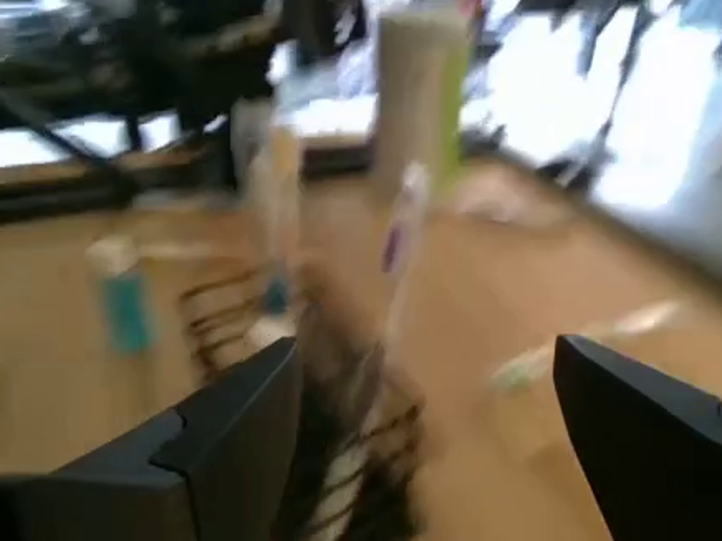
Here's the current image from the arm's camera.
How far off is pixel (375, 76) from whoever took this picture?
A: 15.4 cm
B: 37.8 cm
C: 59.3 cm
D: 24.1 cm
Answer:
C: 59.3 cm
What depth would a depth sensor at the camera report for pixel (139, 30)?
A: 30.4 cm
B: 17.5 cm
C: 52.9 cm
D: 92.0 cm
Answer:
A: 30.4 cm
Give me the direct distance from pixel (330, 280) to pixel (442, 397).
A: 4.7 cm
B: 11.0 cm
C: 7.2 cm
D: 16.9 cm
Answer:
D: 16.9 cm
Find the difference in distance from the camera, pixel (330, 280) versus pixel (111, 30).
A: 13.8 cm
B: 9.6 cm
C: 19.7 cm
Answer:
C: 19.7 cm
